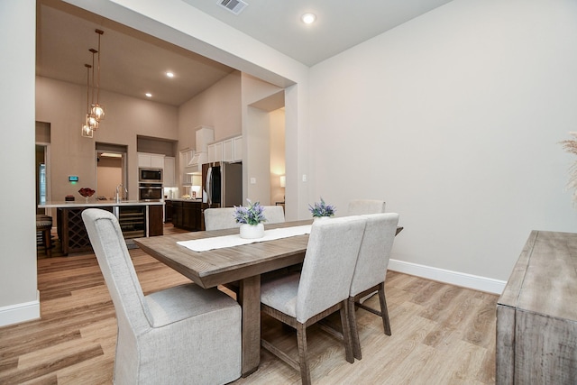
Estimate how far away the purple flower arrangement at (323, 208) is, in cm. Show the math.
Endpoints: (308, 208), (335, 208)
Real size: about 24.1 cm
Size in the image = 335 - 308 = 27 px
Focal length: about 260 px
Depth = focal length * real size / size in the image = 260 * 24.1 / 27 = 232.1 cm
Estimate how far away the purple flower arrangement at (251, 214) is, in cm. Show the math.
Endpoints: (234, 215), (264, 215)
Real size: about 21.3 cm
Size in the image = 264 - 234 = 30 px
Depth = focal length * real size / size in the image = 260 * 21.3 / 30 = 184.6 cm
